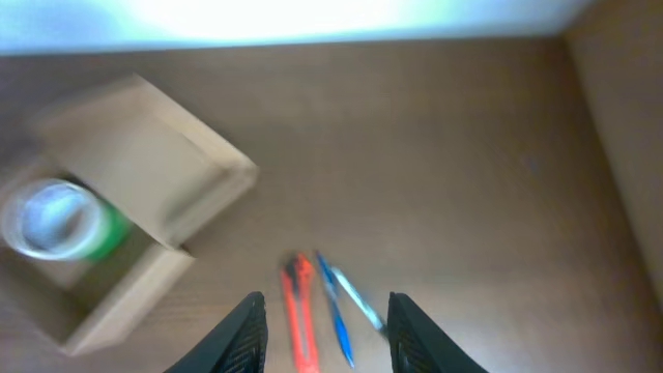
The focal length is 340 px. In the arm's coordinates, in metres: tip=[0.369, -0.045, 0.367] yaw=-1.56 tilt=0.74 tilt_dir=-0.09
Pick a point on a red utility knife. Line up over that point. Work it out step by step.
Red utility knife: pixel (297, 268)
Going straight down, the gripper lands at: (305, 294)
Error right in the image ≈ -0.011 m
Error up in the image ≈ 0.033 m
Image right, in the arm's axes = (cos(yaw), sin(yaw)) = (cos(-1.56), sin(-1.56)) = (0.011, -1.000)
Image up, in the arm's axes = (-sin(yaw), cos(yaw)) = (1.000, 0.011)
Move = error right * image right + error up * image up = -0.011 * (0.011, -1.000) + 0.033 * (1.000, 0.011) = (0.033, 0.011) m
New position = tip + move = (0.369, -0.045) + (0.033, 0.011) = (0.402, -0.034) m
Distance to move = sqrt(0.033^2 + 0.011^2) = 0.035 m
Lined up to begin with (within 0.02 m)? 0.035 >= 0.02, so no
